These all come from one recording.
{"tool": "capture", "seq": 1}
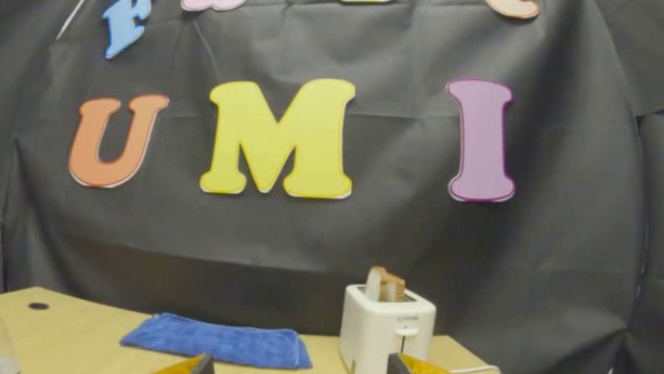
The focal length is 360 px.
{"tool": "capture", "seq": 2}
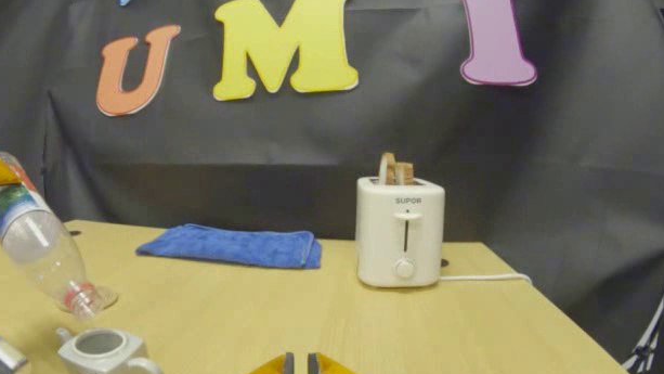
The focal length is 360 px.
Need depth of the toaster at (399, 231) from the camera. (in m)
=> 0.469 m
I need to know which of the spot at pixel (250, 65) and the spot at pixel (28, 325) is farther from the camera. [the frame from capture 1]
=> The spot at pixel (250, 65)
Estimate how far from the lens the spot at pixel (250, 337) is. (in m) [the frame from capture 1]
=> 0.624 m
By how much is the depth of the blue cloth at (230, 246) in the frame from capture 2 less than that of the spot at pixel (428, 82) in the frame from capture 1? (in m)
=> 0.118 m
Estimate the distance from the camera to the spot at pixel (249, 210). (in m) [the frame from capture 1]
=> 0.752 m
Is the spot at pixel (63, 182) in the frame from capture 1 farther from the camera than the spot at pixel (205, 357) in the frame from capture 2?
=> Yes
